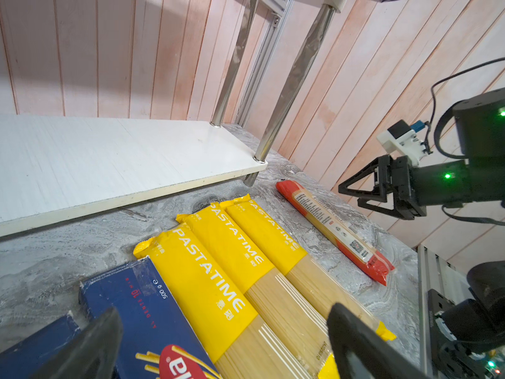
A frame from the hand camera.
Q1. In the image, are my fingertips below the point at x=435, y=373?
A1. No.

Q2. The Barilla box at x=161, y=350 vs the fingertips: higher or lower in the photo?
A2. Lower.

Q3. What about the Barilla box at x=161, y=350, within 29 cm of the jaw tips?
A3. Yes.

